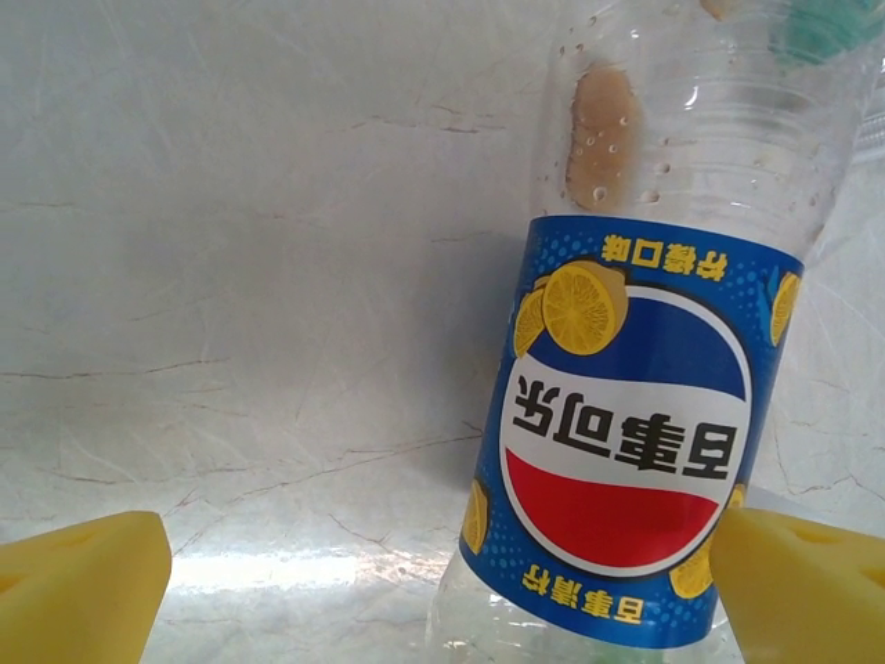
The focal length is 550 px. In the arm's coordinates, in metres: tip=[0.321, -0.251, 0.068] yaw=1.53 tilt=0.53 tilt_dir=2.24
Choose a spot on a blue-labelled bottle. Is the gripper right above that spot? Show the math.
Blue-labelled bottle: pixel (624, 457)
Where the gripper would land: (359, 454)
Gap right in the image: about 0.033 m
Gap up in the image: about 0.012 m
Image right, in the arm's axes = (cos(yaw), sin(yaw)) = (cos(1.53), sin(1.53)) = (0.041, 0.999)
Image up, in the arm's axes = (-sin(yaw), cos(yaw)) = (-0.999, 0.041)
Move = gap right * image right + gap up * image up = 0.033 * (0.041, 0.999) + 0.012 * (-0.999, 0.041) = (-0.011, 0.033) m
Goal = tip + move = (0.321, -0.251) + (-0.011, 0.033) = (0.310, -0.218) m
Distance to move = sqrt((-0.011)^2 + 0.033^2) = 0.035 m
Lined up (within 0.02 m)? 0.035 >= 0.02, so no
